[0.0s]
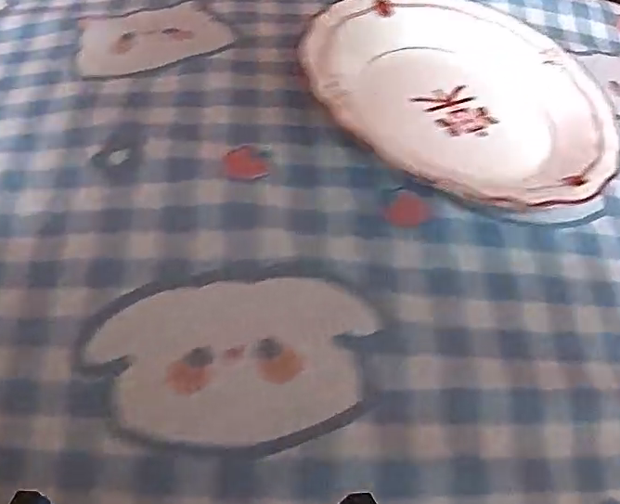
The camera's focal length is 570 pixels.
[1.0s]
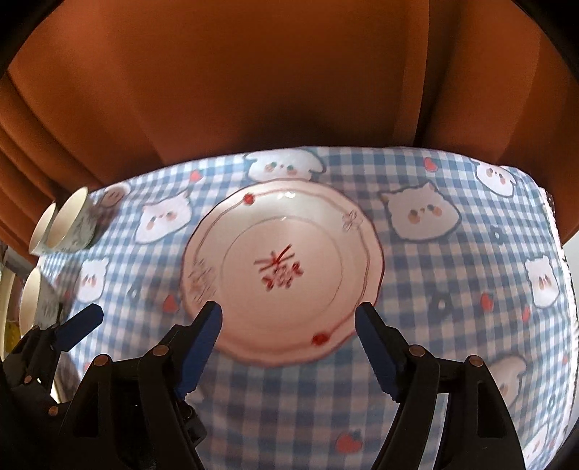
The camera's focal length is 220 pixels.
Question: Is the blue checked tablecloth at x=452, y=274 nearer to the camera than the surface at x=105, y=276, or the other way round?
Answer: The blue checked tablecloth at x=452, y=274

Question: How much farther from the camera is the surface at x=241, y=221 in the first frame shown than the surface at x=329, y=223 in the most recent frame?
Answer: 4.7 cm

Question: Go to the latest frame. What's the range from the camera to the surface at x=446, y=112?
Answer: Roughly 20.6 cm

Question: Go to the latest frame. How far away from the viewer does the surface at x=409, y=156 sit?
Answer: Roughly 25.0 cm

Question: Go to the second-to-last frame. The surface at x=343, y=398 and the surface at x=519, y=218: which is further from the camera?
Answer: The surface at x=519, y=218

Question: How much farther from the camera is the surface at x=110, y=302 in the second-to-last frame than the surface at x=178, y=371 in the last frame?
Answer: 16.5 cm

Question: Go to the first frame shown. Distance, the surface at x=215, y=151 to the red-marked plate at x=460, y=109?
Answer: Roughly 13.9 cm

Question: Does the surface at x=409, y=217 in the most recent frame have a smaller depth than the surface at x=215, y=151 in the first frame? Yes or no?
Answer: Yes

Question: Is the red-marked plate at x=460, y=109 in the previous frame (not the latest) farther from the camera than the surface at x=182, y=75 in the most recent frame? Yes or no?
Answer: Yes

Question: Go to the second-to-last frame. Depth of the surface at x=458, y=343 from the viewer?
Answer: Roughly 23.4 cm

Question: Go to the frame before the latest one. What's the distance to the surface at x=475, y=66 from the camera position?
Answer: Roughly 33.4 cm

